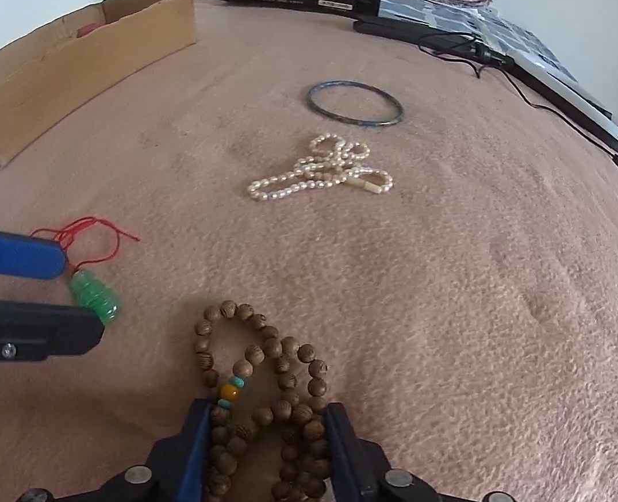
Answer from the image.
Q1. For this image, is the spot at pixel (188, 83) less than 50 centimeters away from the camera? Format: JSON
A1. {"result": true}

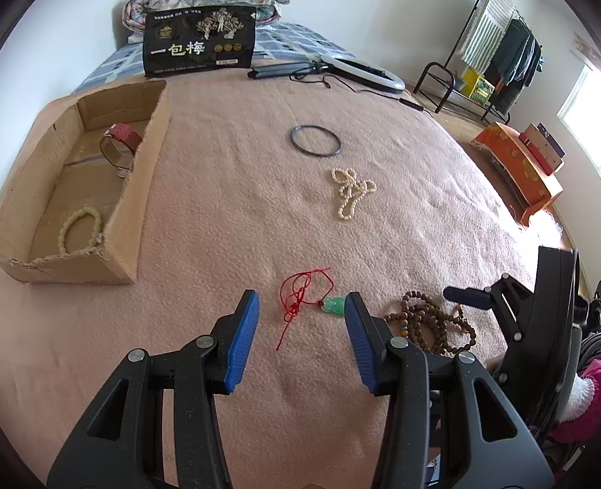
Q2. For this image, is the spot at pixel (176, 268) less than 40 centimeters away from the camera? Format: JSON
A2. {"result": true}

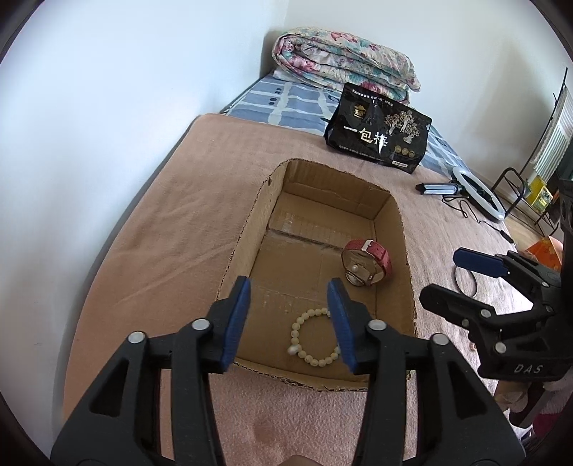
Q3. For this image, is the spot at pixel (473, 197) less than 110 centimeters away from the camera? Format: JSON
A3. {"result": true}

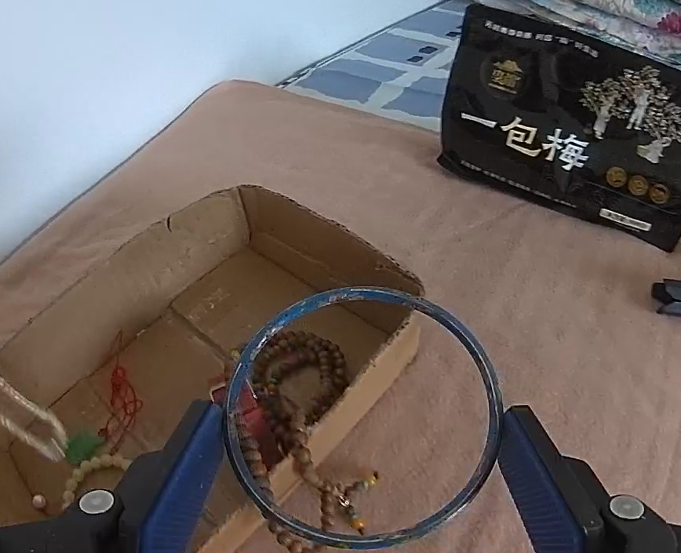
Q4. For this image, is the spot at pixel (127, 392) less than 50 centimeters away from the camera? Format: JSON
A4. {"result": true}

